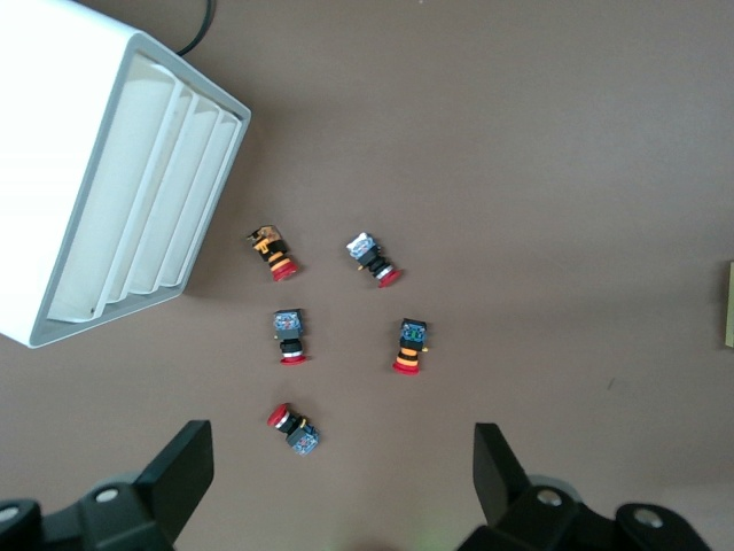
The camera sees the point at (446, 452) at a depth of 26.8 inches.
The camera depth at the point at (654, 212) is 24.3 inches.
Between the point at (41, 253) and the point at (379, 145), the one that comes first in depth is the point at (41, 253).
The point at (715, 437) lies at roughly 25.9 inches from the camera.
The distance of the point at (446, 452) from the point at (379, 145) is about 18.5 inches.
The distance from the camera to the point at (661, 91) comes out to 23.4 inches.
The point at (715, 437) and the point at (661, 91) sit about 20.0 inches from each other.
